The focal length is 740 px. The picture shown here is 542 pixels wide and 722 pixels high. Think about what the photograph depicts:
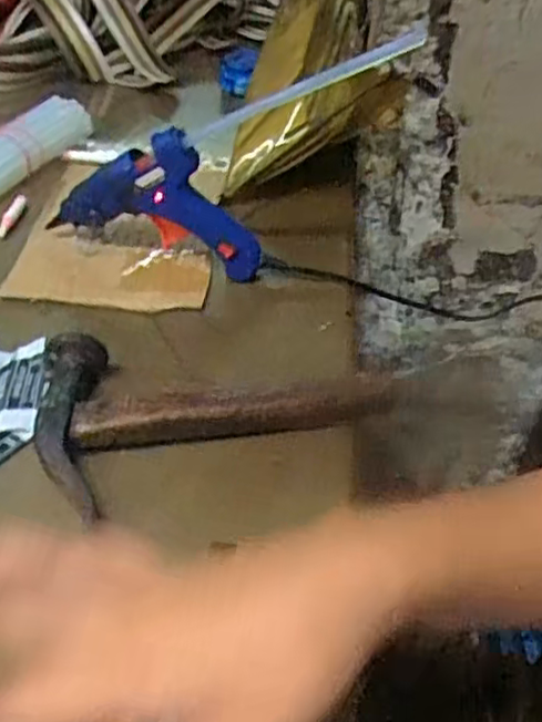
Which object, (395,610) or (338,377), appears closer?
(395,610)

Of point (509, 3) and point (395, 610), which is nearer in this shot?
point (395, 610)

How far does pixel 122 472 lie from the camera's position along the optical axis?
44.6 centimetres

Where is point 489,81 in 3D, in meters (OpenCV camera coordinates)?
(0.142, -0.182, 0.470)

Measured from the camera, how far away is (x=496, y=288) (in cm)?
59.3

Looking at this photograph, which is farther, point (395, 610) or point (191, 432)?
point (191, 432)

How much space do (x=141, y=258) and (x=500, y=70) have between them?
27.2 cm

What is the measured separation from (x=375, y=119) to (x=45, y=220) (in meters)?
0.255

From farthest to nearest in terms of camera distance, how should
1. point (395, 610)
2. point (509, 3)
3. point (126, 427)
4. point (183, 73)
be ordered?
point (183, 73), point (509, 3), point (126, 427), point (395, 610)

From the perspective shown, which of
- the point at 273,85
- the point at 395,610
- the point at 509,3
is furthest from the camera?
the point at 273,85

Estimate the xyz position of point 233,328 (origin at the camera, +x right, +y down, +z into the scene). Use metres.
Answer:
(-0.024, -0.021, 0.479)

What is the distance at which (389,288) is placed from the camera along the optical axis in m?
0.649

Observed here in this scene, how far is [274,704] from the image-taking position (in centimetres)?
23.1

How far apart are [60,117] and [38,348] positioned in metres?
0.269

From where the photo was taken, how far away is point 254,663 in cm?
23.2

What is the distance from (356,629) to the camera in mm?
242

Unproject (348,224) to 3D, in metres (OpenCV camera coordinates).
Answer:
(0.062, -0.109, 0.582)

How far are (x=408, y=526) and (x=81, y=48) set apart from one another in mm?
621

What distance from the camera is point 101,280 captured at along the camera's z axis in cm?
48.9

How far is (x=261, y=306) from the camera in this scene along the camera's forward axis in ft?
1.592

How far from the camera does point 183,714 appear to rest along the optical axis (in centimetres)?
22.7

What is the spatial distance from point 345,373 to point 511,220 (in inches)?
7.35

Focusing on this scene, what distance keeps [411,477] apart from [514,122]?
390mm
